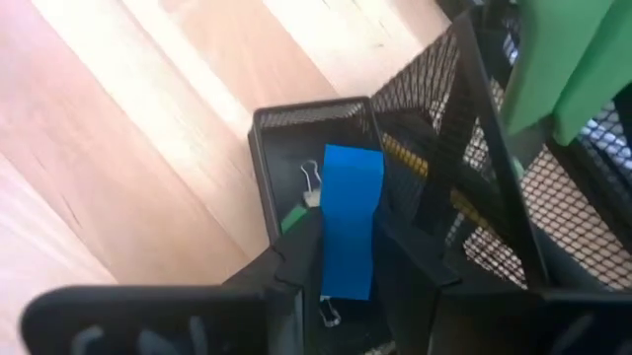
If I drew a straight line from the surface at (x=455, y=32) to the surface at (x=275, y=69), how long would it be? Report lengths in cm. 10.2
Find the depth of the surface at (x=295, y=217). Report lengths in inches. 6.1
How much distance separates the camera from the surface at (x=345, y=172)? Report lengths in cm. 10.0
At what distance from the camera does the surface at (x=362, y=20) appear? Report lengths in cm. 19.2
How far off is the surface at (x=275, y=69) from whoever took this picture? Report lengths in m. 0.172
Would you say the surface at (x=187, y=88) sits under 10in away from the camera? Yes.
